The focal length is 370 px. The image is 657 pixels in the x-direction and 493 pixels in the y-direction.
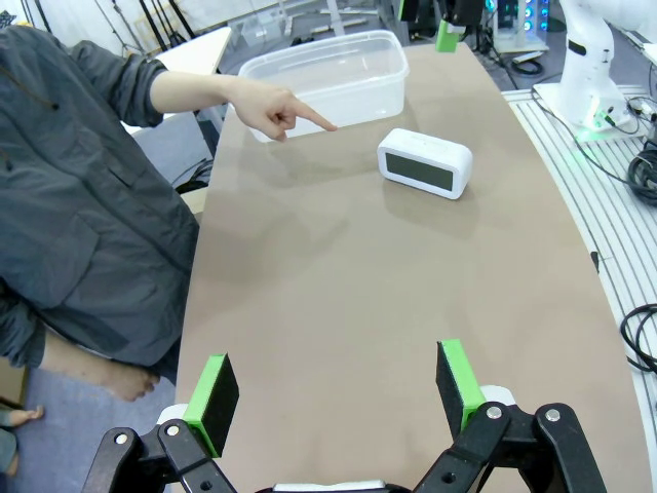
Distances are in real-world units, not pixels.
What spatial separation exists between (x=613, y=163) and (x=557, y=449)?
0.859 metres

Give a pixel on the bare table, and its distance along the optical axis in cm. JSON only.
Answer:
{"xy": [339, 288], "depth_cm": 50.2}

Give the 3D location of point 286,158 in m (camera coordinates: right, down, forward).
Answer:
(-0.082, -0.174, 0.671)

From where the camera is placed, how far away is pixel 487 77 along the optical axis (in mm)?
689

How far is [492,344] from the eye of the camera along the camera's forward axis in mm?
412

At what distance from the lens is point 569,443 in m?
0.074

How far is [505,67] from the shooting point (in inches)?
81.63

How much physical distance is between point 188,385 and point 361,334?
0.824 ft

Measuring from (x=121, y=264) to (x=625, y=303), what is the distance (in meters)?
0.835

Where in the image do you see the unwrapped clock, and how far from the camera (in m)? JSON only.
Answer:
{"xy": [424, 163], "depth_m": 0.510}

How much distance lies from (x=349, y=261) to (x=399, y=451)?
26.2cm

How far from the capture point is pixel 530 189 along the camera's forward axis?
0.516m

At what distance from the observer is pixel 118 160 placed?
51.7 cm

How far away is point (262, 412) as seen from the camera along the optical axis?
0.430 meters

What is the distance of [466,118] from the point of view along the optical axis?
63.0 centimetres

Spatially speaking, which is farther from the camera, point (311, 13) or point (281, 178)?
point (311, 13)

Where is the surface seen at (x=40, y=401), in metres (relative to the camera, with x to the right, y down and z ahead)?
(-1.731, 0.882, 1.607)

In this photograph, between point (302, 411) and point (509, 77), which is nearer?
point (302, 411)

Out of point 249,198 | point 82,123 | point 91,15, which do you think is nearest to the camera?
point 82,123
